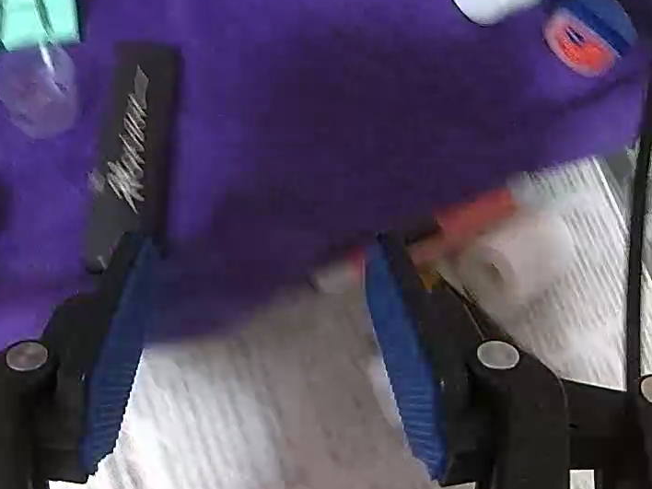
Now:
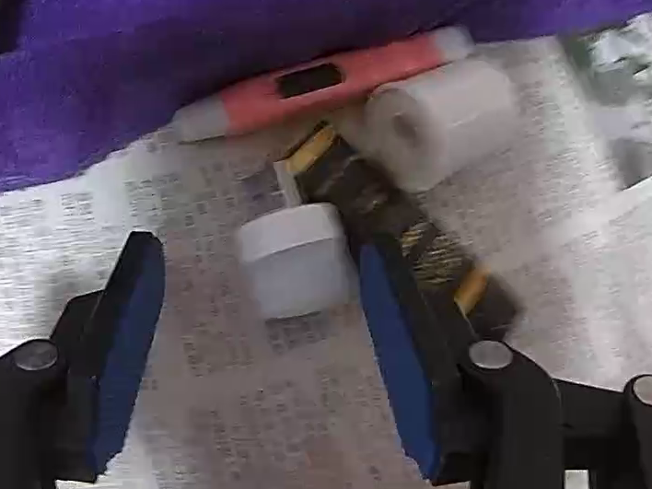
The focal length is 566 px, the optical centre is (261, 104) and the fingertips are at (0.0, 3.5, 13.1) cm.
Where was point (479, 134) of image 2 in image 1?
[544, 263]
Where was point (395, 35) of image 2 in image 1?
[479, 184]
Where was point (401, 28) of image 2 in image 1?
[485, 178]
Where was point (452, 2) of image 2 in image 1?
[526, 148]
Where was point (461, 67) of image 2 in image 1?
[534, 213]
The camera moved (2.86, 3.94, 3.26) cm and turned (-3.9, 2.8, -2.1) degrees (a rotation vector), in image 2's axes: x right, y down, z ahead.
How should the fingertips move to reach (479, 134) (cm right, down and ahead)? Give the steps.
Same point in image 1: (544, 263)
Lens distortion: too large to triangulate
Depth by eye ~ 13.6 cm
Right of the camera ~ 5.5 cm
Down from the camera ~ 0.8 cm
Offset = (right, down, depth) - fingertips = (5.5, 0.8, 13.6) - (0.0, 3.5, 13.1) = (5.5, -2.7, 0.5) cm
Would closing now pinch that exact spot? no
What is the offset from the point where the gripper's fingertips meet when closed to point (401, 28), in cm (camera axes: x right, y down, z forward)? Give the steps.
Same point in image 1: (485, 178)
Lens distortion: too large to triangulate
Depth by eye ~ 14.9 cm
Right of the camera ~ 3.8 cm
Down from the camera ~ -2.1 cm
Offset = (right, down, depth) - fingertips = (3.8, -2.1, 14.9) - (0.0, 3.5, 13.1) = (3.8, -5.6, 1.8) cm
Would closing now pinch that exact spot? no
